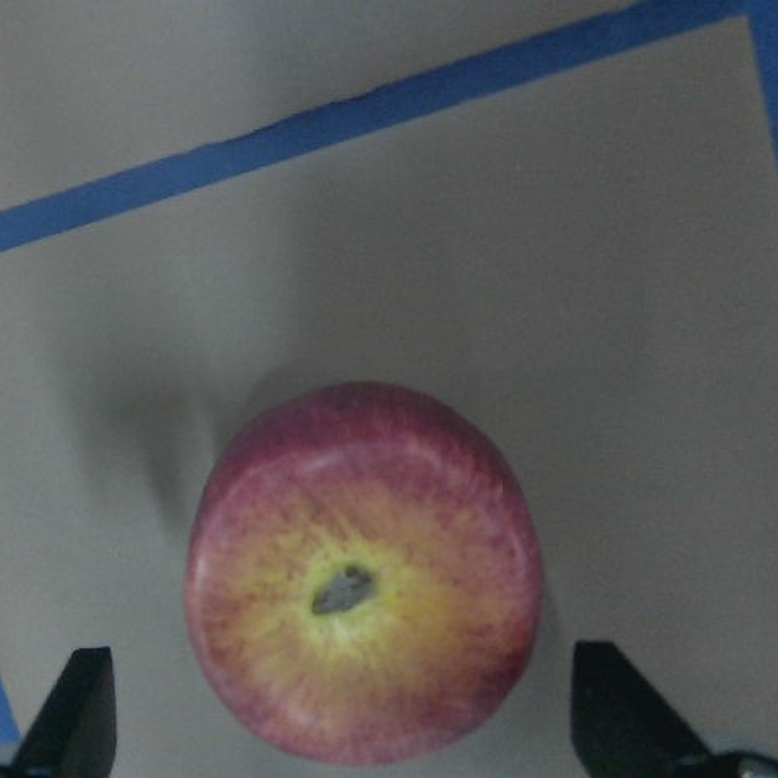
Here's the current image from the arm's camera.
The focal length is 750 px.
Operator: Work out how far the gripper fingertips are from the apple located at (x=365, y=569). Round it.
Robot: 2 cm
